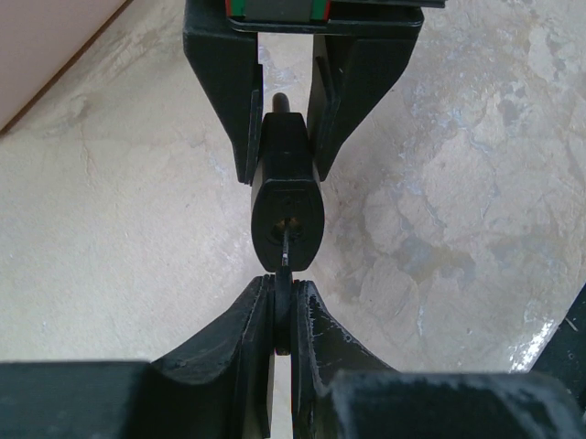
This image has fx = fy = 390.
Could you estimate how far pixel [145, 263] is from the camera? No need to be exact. ~26 cm.
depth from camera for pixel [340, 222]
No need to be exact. ~25 cm.
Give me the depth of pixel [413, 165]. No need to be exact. ~26 cm.
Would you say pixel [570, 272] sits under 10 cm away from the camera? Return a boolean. False
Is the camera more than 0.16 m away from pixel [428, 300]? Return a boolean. True
